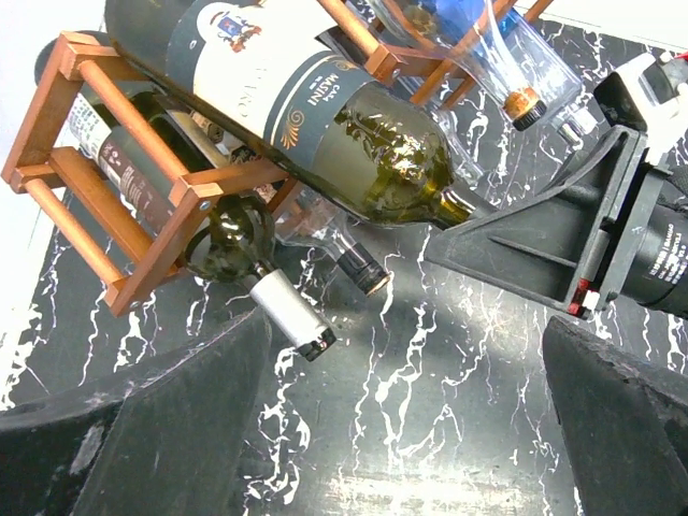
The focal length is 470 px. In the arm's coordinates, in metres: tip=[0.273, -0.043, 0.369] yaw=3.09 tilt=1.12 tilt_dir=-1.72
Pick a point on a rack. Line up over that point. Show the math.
Rack: at (46, 167)
Spot straight below the gripper: (338, 355)
Gap right in the image ≈ -0.221 m
Gap up in the image ≈ 0.125 m
Image right, in the arm's axes = (cos(yaw), sin(yaw)) = (cos(3.09), sin(3.09)) = (-0.999, 0.052)
Image up, in the arm's axes = (-sin(yaw), cos(yaw)) = (-0.052, -0.999)
Move = gap right * image right + gap up * image up = -0.221 * (-0.999, 0.052) + 0.125 * (-0.052, -0.999) = (0.214, -0.136) m
Target = tip + move = (0.273, -0.043) + (0.214, -0.136) = (0.487, -0.179) m
Length of the move = sqrt(0.214^2 + (-0.136)^2) = 0.254 m
Lined up to begin with (within 0.02 m)? 0.254 >= 0.02, so no
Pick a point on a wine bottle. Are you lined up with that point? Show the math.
Wine bottle: at (232, 54)
Spot straight below the gripper: (338, 355)
Gap right in the image ≈ -0.078 m
Gap up in the image ≈ 0.149 m
Image right, in the arm's axes = (cos(yaw), sin(yaw)) = (cos(3.09), sin(3.09)) = (-0.999, 0.052)
Image up, in the arm's axes = (-sin(yaw), cos(yaw)) = (-0.052, -0.999)
Move = gap right * image right + gap up * image up = -0.078 * (-0.999, 0.052) + 0.149 * (-0.052, -0.999) = (0.070, -0.153) m
Target = tip + move = (0.273, -0.043) + (0.070, -0.153) = (0.343, -0.196) m
Length of the move = sqrt(0.070^2 + (-0.153)^2) = 0.168 m
Lined up (within 0.02 m)? 0.168 >= 0.02, so no
